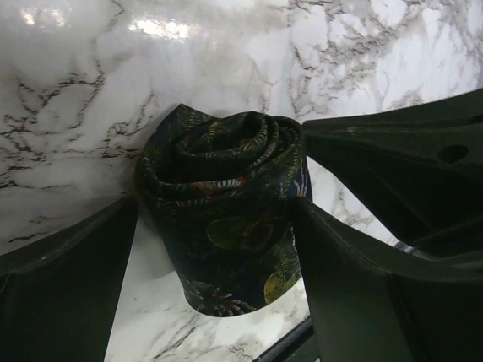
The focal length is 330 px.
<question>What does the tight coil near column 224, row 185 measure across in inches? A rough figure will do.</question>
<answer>2 inches</answer>
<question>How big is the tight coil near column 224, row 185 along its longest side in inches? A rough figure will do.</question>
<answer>4 inches</answer>
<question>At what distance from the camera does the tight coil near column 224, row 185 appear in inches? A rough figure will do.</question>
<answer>5 inches</answer>
